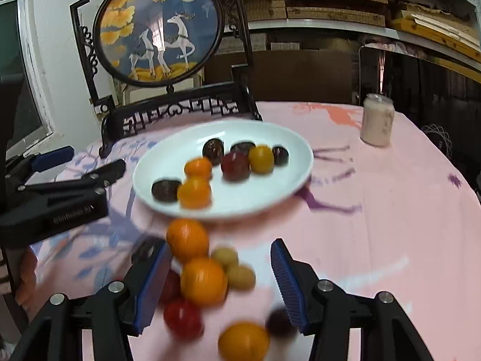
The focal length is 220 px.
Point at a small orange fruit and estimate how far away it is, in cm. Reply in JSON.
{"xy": [202, 279], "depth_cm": 15.3}
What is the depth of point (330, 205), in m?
0.236
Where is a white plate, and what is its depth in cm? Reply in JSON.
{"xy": [255, 194], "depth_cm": 26.7}
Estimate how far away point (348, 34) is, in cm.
81.7
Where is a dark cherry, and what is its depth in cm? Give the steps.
Position in the image: (235, 169)
Edges: (232, 151), (238, 181)
Size in pixels = √((238 − 232)² + (181 − 151)²) = 31 px
True size ≈ 4.0 cm
Depth = focal length × true size ÷ size in pixels = 220 × 4.0 ÷ 31 = 28.4 cm
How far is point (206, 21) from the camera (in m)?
0.386
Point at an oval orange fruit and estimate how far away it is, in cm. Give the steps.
Position in the image: (194, 194)
Edges: (177, 192), (211, 192)
Size in pixels = 211 − 177 = 34 px
True size ≈ 4.0 cm
Depth = focal length × true size ÷ size in pixels = 220 × 4.0 ÷ 34 = 25.9 cm
